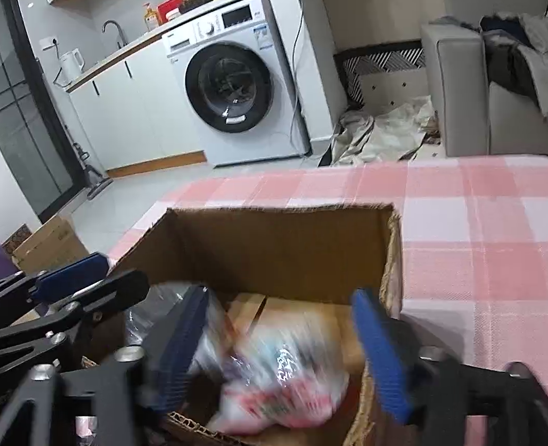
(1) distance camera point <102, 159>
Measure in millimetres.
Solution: It's 2579 mm away.
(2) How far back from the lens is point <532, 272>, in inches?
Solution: 9.2 in, roughly.
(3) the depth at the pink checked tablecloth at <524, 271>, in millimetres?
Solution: It's roughly 238 mm from the lens.
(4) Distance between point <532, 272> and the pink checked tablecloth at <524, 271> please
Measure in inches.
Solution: They're about 0.4 in apart.
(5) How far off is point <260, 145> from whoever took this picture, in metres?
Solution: Depth: 1.914 m.
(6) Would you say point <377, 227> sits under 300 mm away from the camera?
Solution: yes
